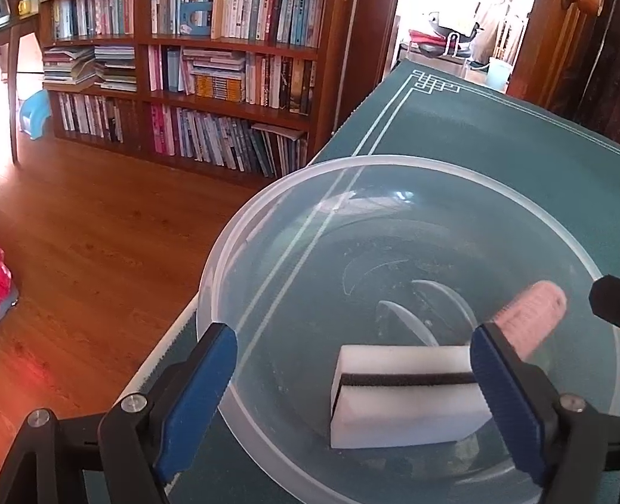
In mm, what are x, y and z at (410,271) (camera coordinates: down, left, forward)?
(12, -59, 211)

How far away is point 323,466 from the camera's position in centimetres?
13.3

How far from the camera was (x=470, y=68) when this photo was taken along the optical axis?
2893 millimetres

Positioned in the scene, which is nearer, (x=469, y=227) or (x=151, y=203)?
(x=469, y=227)

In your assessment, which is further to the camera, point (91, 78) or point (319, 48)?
point (91, 78)

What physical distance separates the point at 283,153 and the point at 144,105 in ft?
2.260

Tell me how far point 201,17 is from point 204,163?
62.0cm

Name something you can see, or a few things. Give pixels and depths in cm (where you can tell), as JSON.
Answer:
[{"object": "clear plastic bowl", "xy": [253, 229]}, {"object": "pink hair roller", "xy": [529, 312], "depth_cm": 15.1}]

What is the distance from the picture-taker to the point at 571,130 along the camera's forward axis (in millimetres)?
415

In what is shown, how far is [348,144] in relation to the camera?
1.036 feet

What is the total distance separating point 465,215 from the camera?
23.2cm

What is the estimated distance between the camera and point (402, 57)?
2.779 meters

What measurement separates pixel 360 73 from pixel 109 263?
43.48 inches

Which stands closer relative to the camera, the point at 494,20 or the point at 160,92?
the point at 160,92

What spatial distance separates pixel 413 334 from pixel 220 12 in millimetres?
1299

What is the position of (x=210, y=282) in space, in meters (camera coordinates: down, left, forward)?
(0.014, 0.044, 0.158)

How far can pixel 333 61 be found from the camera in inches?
42.54

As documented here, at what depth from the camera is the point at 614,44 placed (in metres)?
0.610
